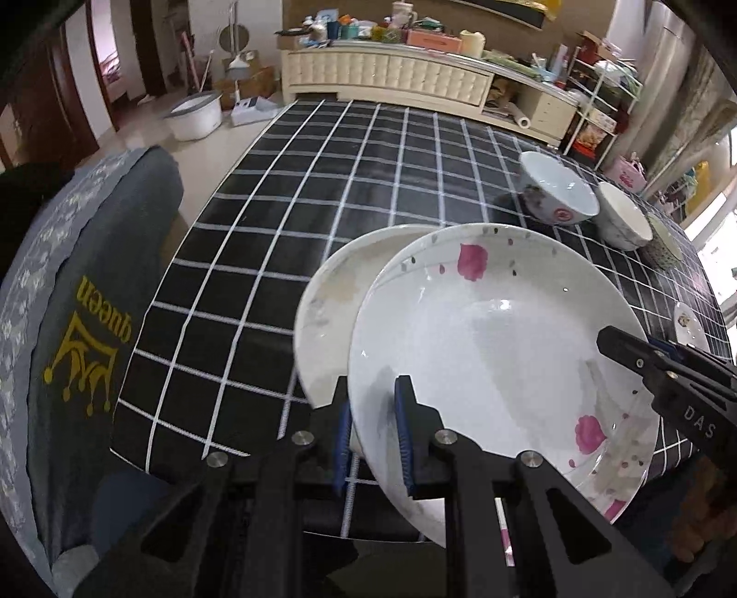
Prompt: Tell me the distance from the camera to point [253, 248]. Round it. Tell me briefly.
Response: About 0.23m.

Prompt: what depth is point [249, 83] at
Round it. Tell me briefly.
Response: Maybe 1.10m.

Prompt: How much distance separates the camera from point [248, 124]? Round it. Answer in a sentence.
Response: The depth is 1.16m.

